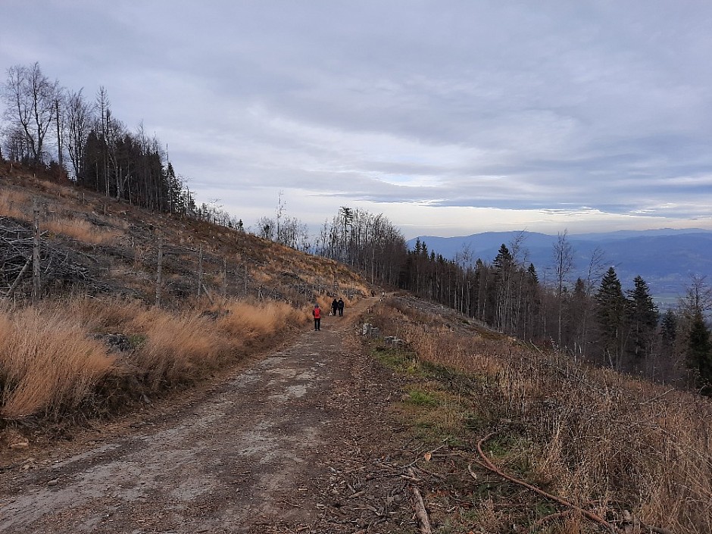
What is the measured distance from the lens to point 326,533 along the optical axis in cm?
306

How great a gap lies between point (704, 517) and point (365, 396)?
17.3 ft

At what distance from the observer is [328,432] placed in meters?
5.46

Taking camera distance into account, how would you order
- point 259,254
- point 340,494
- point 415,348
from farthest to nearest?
point 259,254 > point 415,348 > point 340,494

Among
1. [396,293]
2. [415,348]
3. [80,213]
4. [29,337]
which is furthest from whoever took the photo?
[396,293]

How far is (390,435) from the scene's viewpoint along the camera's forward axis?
529 cm

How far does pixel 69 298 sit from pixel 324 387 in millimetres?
5916

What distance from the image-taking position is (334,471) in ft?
13.8

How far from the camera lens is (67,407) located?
4.86 metres

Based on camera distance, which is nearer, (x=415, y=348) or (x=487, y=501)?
(x=487, y=501)

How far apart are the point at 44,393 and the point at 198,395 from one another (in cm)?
258

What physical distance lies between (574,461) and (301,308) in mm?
19226

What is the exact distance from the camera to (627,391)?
498cm

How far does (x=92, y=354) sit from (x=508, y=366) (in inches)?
236

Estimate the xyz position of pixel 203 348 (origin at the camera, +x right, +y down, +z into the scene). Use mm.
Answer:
(-3249, 1741, 8398)

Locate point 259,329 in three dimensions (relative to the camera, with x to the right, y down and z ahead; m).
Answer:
(-3.15, 2.02, 12.86)

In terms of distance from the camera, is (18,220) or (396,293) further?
(396,293)

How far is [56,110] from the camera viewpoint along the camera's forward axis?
157 ft

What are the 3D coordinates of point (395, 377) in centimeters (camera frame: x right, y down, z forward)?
(89, 247, 881)

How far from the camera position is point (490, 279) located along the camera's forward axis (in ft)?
244

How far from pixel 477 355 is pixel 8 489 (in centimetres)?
919

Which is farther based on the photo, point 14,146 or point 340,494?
point 14,146

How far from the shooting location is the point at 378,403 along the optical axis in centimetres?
695
